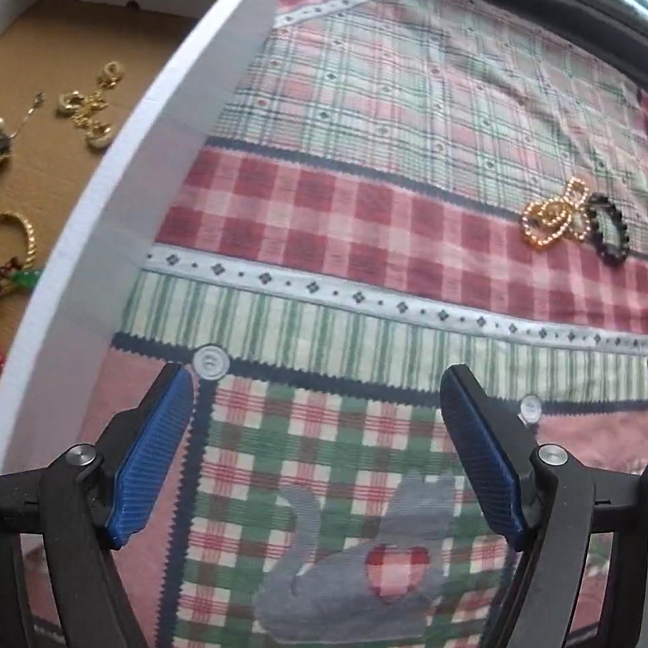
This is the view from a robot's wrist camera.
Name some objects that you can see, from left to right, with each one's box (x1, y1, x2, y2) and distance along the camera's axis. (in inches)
1. gold jewelry: [57, 61, 124, 149]; 11.8 in
2. gold jewelry: [521, 177, 590, 250]; 13.3 in
3. black bead bracelet: [585, 193, 630, 267]; 13.6 in

